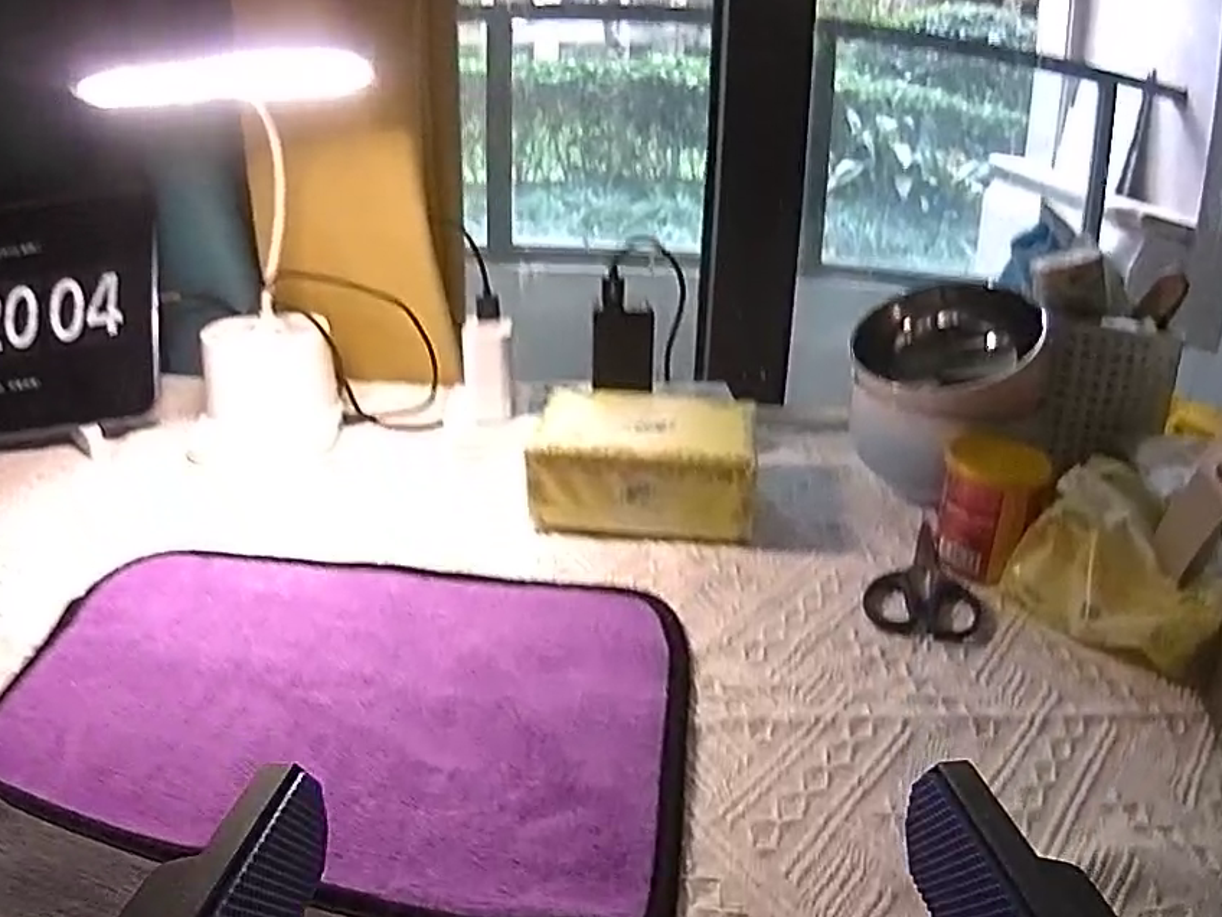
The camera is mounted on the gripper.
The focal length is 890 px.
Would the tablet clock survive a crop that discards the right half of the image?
yes
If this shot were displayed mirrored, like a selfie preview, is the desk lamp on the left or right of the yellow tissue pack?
right
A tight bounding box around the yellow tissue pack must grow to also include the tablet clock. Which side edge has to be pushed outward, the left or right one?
left
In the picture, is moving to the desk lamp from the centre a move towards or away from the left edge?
towards
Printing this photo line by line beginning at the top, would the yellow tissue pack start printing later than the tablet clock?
yes
